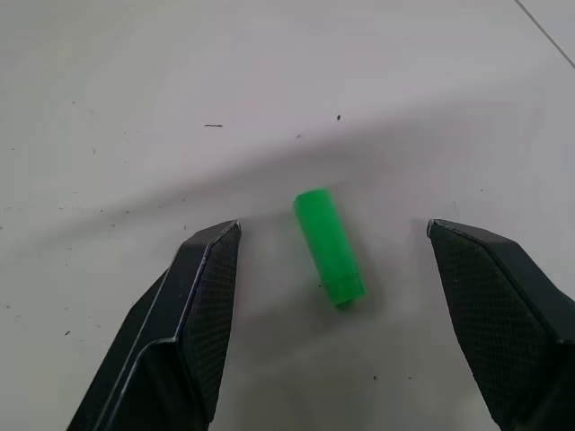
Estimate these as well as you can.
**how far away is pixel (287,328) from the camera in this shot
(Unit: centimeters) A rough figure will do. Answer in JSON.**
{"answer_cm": 10}

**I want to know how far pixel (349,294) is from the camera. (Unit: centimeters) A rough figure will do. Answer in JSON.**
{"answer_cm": 10}

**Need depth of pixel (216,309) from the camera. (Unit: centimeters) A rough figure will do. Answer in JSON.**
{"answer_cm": 8}

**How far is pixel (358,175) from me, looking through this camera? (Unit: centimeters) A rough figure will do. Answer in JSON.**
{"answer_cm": 13}

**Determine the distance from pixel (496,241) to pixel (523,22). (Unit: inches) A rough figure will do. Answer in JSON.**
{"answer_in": 7}

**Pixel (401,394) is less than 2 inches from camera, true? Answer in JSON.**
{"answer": false}

